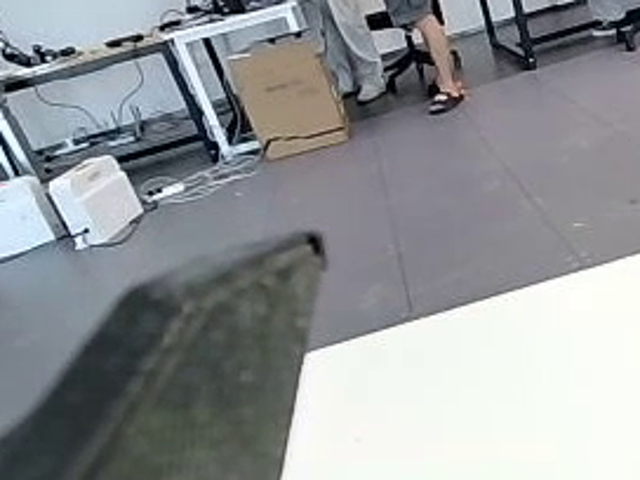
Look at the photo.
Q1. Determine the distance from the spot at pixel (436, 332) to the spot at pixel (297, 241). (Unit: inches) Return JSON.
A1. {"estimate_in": 13.6}

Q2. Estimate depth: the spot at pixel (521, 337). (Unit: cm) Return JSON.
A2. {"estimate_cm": 40.3}

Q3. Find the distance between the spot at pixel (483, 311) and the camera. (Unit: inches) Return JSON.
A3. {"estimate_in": 17.0}

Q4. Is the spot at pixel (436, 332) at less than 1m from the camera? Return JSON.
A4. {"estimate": true}

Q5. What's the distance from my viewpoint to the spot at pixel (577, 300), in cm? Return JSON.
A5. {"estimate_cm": 41.2}

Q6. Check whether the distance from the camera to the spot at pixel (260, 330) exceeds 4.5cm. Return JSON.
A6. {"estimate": true}

